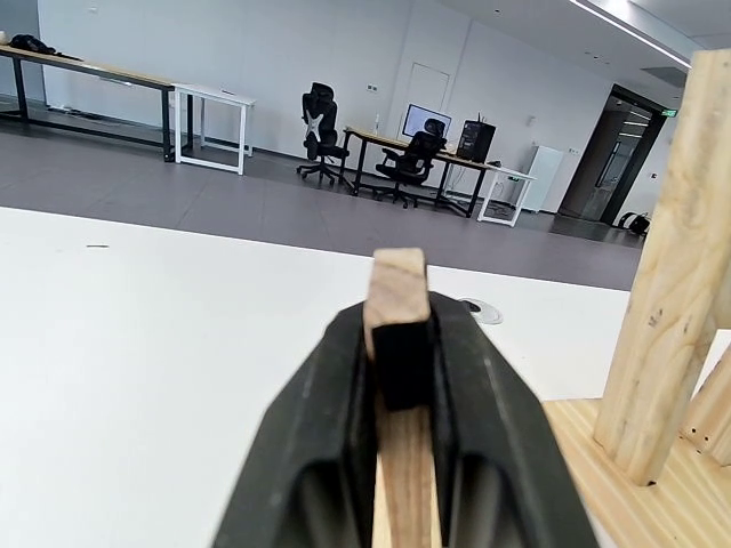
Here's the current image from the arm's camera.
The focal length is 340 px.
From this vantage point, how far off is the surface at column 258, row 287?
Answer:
Looks like 39.6 centimeters.
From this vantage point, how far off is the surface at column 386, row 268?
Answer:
Looks like 8.1 centimeters.
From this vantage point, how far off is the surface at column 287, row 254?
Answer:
Looks like 49.0 centimeters.
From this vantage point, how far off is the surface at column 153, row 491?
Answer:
Looks like 18.6 centimeters.
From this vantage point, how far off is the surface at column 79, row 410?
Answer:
Looks like 21.6 centimeters.
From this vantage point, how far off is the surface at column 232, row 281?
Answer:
Looks like 39.2 centimeters.
